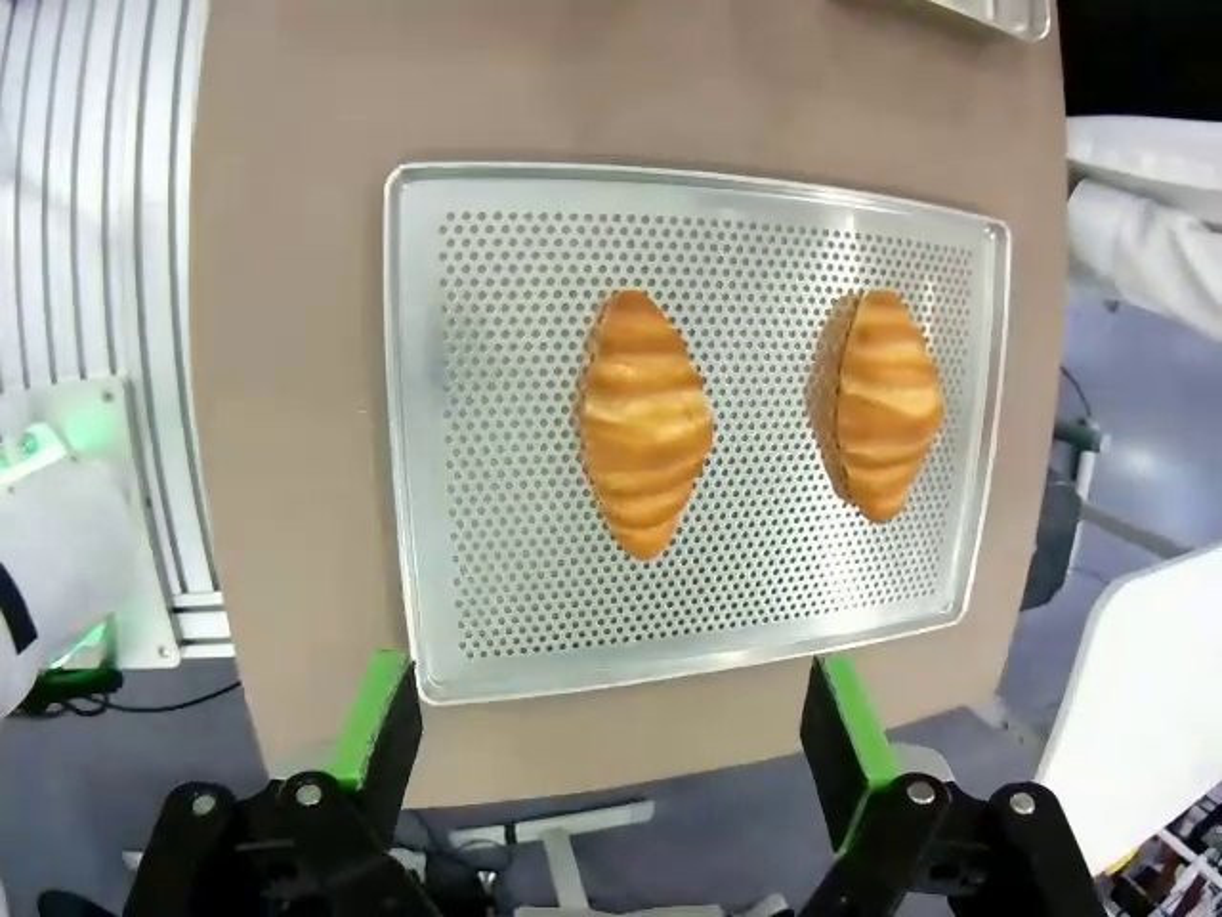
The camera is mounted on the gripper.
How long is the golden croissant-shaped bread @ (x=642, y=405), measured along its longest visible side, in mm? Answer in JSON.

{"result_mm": 143}

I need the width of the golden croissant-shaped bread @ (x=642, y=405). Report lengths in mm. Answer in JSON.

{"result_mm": 69}

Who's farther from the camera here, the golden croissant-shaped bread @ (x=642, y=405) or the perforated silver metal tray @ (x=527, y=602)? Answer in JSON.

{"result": "perforated silver metal tray"}

